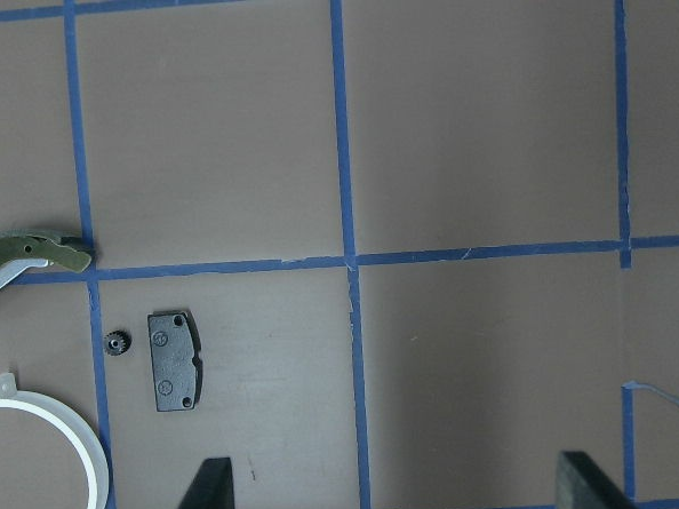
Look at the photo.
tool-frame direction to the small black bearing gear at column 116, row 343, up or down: down
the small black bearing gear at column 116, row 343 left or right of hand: left
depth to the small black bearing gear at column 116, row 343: 48.6 cm
